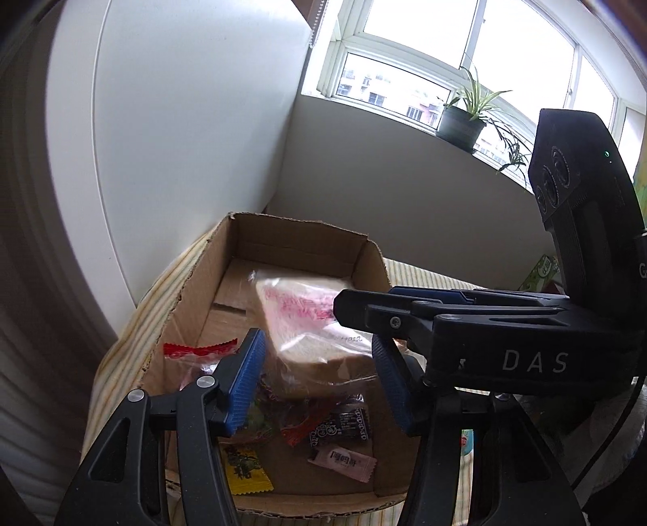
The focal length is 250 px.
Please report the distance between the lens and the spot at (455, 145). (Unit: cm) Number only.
58.9

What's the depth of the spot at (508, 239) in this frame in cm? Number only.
73.2

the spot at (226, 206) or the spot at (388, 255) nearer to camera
spot at (226, 206)

